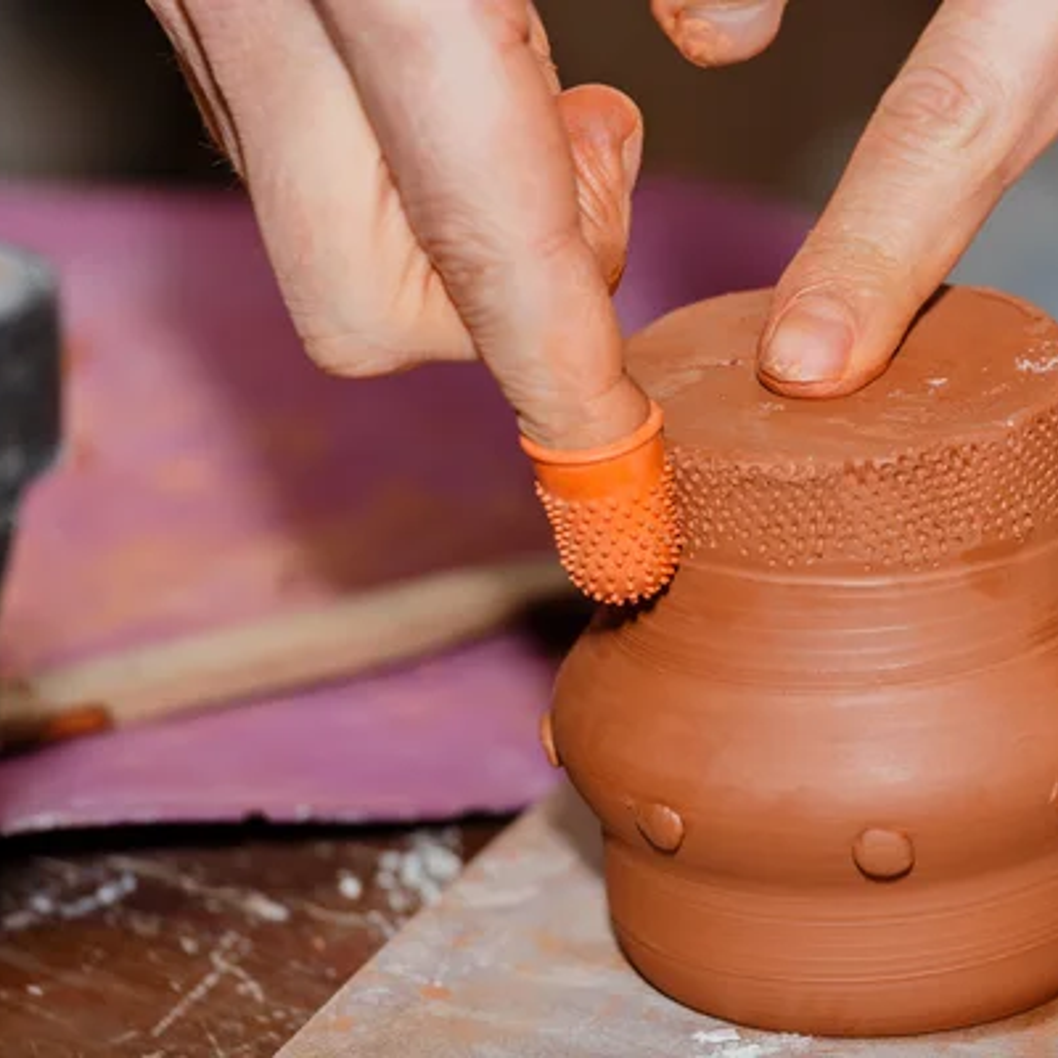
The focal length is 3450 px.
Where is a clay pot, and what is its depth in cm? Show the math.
Pixel: (868, 686)
Endpoints: (847, 1030), (942, 294)
Size in pixels = sqrt((942 - 847)**2 + (1030 - 294)**2) = 742 px
Physical size ~ 9.9 cm
Distance from the camera = focal length * physical size / size in pixels = 3450 * 9.9 / 742 = 46.0 cm
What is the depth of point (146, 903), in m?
0.535
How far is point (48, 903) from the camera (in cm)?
53.5
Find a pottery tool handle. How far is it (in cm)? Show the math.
Pixel: (273, 654)
Endpoints: (3, 718), (564, 580)
Size in pixels = sqrt((564 - 3)**2 + (718 - 580)**2) = 578 px
Physical size ~ 10.0 cm
Distance from the camera = focal length * physical size / size in pixels = 3450 * 10.0 / 578 = 59.7 cm
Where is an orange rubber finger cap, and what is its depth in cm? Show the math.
Pixel: (612, 514)
Endpoints: (599, 448), (633, 601)
Size in pixels = sqrt((633 - 599)**2 + (601 - 448)**2) = 157 px
Physical size ~ 2.0 cm
Distance from the camera = focal length * physical size / size in pixels = 3450 * 2.0 / 157 = 43.9 cm
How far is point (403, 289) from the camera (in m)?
0.457
